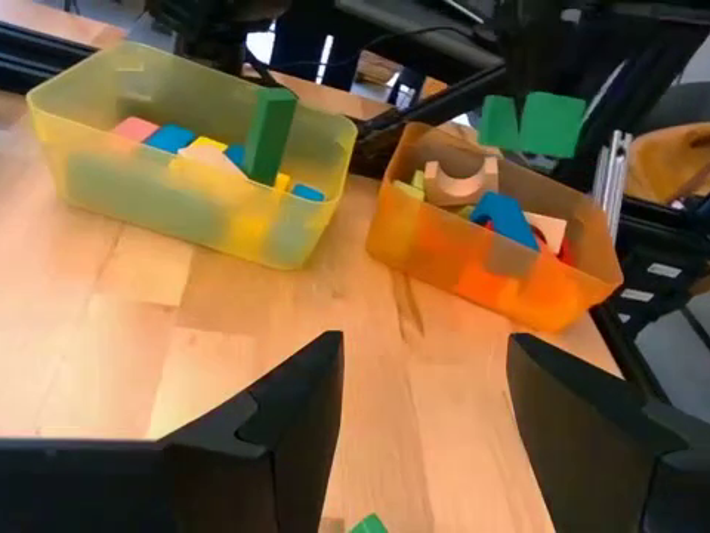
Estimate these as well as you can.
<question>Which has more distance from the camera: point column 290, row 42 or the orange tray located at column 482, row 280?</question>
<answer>Point column 290, row 42, by depth.</answer>
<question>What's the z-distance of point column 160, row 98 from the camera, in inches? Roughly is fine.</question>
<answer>The camera is 15 in from point column 160, row 98.</answer>
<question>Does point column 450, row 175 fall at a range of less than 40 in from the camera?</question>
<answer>Yes.</answer>
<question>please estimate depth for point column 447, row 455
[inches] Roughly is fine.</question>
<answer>Approximately 10 in.</answer>
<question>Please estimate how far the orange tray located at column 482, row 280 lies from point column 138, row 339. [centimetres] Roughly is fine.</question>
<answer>About 23 cm apart.</answer>
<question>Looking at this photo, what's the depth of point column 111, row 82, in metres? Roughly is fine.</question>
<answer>The depth is 0.35 m.</answer>
